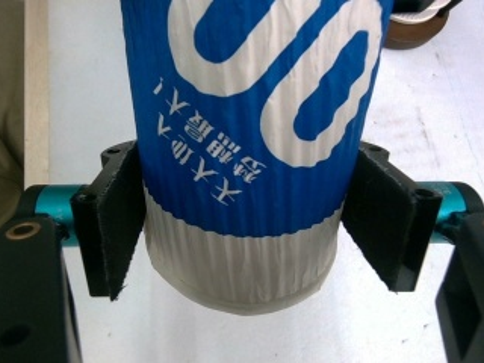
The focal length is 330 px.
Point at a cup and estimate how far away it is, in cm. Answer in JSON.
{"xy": [253, 70], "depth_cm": 6.4}
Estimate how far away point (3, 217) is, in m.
0.278
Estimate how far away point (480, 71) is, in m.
0.274
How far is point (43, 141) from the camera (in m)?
0.189
